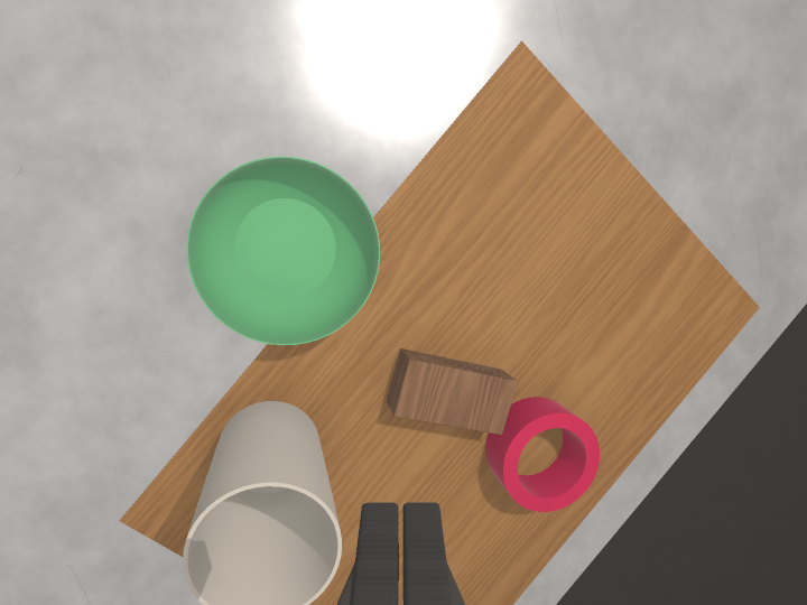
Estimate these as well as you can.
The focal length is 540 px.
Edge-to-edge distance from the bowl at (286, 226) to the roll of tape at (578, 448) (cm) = 20.4
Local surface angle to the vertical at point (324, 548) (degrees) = 1
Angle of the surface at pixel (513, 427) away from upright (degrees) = 1
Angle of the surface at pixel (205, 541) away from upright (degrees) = 1
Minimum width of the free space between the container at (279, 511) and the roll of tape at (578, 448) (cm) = 17.6
